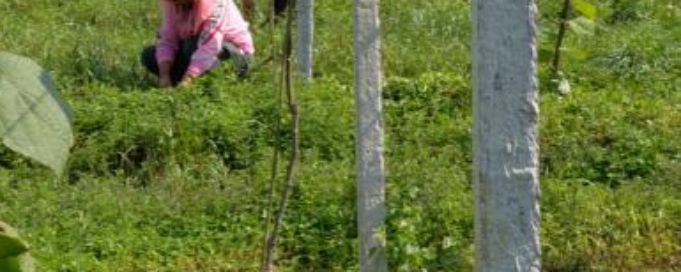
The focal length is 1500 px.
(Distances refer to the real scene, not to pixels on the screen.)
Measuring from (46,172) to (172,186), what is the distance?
2.14 feet

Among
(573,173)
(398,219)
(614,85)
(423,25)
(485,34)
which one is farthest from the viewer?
(423,25)

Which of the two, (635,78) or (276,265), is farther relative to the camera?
(635,78)

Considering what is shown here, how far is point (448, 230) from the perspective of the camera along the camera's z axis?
590cm

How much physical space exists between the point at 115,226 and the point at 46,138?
152 inches

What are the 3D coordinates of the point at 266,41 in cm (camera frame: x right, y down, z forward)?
(-47, -60, 946)

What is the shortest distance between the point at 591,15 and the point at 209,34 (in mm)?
3744

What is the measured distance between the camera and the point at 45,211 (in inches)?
244

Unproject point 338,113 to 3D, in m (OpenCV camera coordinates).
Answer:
(-0.01, -0.11, 7.34)

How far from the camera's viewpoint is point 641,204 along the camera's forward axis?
616 cm

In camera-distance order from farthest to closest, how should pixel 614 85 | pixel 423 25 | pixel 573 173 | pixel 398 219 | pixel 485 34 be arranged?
pixel 423 25, pixel 614 85, pixel 573 173, pixel 398 219, pixel 485 34

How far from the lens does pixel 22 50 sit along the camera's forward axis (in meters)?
9.25

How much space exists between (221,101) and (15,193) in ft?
5.19

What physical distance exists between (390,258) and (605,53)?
382 centimetres

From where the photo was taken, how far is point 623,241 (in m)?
5.83

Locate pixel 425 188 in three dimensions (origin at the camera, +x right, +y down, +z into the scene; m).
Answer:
(0.35, 0.22, 6.28)

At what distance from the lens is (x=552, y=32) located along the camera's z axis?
8759 millimetres

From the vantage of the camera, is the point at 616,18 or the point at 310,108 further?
the point at 616,18

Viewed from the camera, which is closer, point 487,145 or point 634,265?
point 487,145

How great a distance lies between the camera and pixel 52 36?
9.72 metres

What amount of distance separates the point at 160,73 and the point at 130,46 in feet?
3.38

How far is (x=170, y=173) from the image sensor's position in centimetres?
687

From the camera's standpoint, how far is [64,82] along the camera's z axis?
833 centimetres
